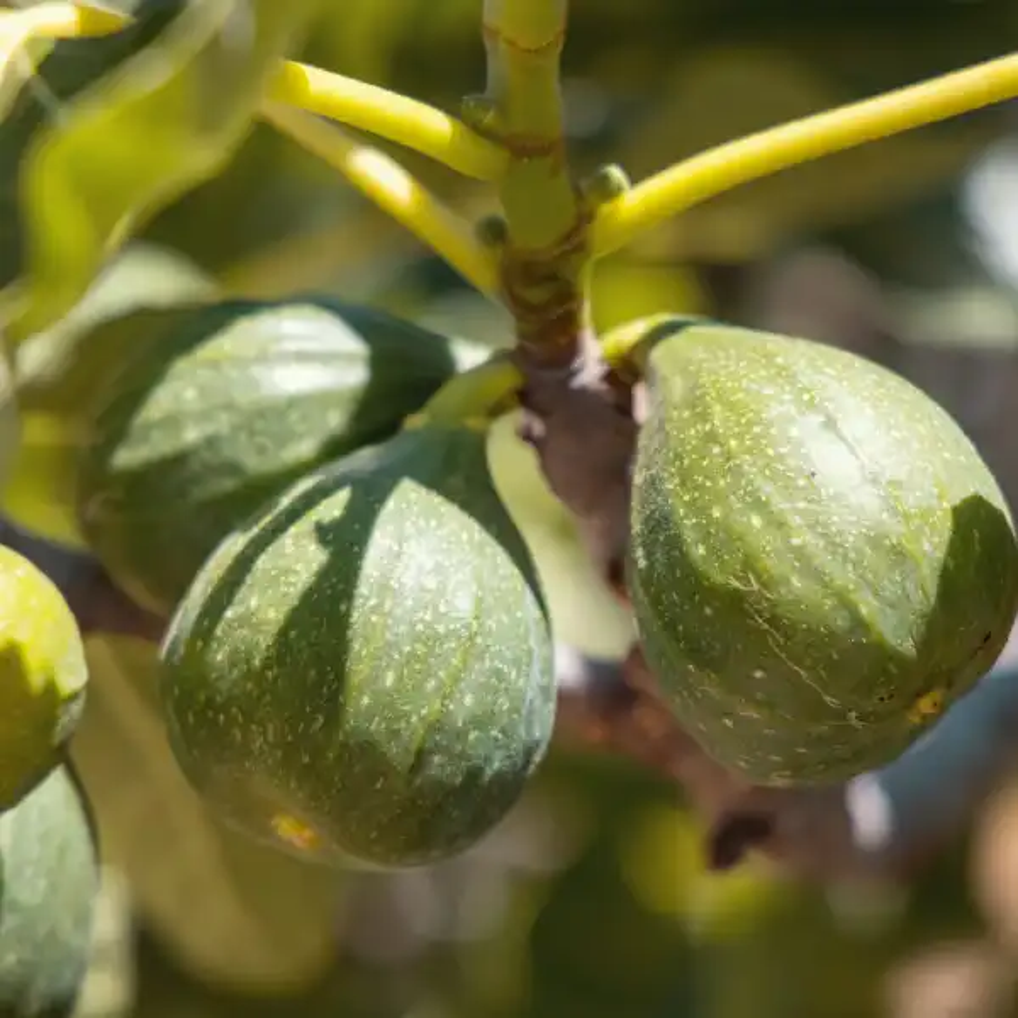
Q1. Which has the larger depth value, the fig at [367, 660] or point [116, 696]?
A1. Point [116, 696].

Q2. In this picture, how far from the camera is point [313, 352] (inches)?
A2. 13.6 in.

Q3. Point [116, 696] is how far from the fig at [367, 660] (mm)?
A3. 139 mm.

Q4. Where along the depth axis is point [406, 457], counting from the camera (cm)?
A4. 32.0 cm.

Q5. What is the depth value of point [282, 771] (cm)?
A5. 29.6 cm.

